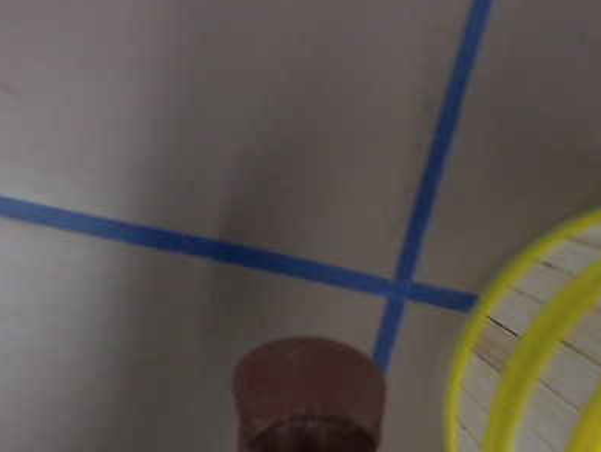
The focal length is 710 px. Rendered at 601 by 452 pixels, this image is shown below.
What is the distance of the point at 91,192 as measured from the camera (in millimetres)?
341

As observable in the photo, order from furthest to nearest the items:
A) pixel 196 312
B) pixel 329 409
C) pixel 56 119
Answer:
pixel 196 312
pixel 56 119
pixel 329 409

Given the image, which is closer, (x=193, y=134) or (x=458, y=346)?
(x=193, y=134)

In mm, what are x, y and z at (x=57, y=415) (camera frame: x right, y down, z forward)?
(-123, 96, 354)

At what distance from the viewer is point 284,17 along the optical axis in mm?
342

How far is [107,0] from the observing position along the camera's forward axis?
33.0cm

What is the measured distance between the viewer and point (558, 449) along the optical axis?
27.6 cm

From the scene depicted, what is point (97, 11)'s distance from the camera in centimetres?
33.0

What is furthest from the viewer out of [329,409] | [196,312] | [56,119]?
[196,312]

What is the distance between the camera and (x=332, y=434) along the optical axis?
5.84 inches

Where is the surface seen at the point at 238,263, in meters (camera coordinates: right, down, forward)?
(-0.031, 0.019, 0.355)

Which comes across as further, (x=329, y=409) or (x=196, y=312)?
(x=196, y=312)

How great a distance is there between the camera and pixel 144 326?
1.160ft

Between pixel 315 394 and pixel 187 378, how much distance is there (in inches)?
8.77

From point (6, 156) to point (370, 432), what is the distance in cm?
25.5

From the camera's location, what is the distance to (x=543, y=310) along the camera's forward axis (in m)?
0.319

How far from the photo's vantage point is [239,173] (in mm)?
349

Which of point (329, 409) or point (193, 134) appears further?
point (193, 134)

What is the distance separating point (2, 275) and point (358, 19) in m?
0.214

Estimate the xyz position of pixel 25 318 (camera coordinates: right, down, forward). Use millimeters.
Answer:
(-136, 46, 345)

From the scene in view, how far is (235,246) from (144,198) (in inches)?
1.99

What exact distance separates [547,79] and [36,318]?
0.919ft

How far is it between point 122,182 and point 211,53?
0.076 metres
